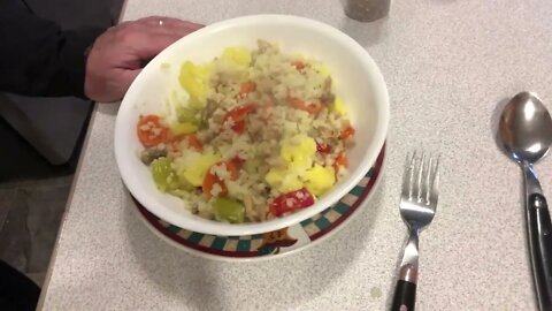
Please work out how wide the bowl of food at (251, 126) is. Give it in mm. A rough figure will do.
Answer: The bowl of food at (251, 126): about 206 mm.
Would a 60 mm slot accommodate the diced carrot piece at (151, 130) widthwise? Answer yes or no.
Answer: yes
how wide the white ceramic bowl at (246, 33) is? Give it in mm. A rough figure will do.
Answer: Looks like 209 mm.
